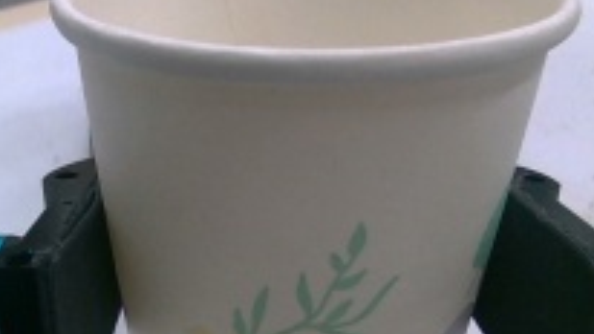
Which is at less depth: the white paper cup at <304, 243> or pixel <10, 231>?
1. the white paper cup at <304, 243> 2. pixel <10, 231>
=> 1. the white paper cup at <304, 243>
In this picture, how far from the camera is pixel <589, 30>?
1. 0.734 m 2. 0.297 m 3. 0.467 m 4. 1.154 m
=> 3. 0.467 m
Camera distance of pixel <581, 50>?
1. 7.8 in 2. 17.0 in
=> 2. 17.0 in
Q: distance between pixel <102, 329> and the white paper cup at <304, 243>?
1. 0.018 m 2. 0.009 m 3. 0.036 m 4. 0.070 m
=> 3. 0.036 m
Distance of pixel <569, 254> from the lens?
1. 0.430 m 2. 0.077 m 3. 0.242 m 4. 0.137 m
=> 2. 0.077 m
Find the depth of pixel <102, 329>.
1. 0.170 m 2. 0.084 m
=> 2. 0.084 m
